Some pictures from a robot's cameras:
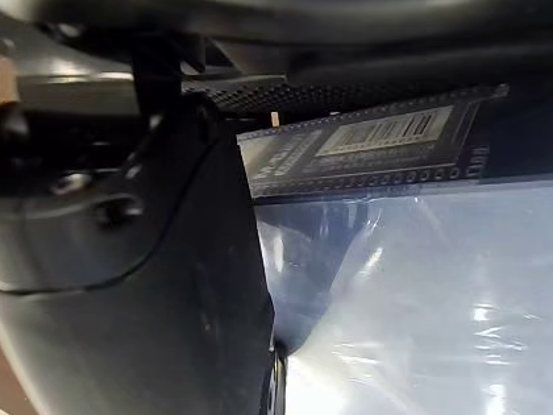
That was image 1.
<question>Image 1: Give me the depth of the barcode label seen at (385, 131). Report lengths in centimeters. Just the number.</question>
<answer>9</answer>
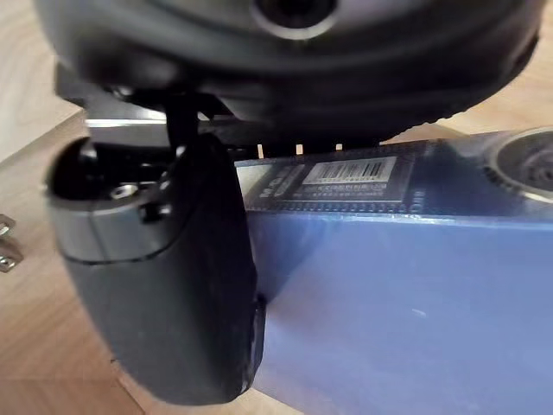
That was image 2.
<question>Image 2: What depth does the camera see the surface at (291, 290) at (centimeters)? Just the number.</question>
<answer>9</answer>
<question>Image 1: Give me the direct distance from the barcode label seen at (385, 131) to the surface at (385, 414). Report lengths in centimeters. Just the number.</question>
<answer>8</answer>
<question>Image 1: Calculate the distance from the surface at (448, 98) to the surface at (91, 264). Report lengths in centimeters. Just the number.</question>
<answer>8</answer>
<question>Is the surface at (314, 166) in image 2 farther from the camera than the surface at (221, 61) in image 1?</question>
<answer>Yes</answer>
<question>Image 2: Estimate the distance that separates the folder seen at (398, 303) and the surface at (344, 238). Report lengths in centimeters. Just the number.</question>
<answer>3</answer>
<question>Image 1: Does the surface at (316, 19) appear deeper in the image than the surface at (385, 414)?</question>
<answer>No</answer>
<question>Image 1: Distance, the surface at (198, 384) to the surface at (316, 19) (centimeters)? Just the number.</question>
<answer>6</answer>
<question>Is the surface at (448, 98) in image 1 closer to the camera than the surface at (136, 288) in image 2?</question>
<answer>No</answer>
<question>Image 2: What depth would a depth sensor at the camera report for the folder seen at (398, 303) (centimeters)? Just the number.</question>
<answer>8</answer>
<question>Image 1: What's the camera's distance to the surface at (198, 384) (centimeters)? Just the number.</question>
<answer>6</answer>
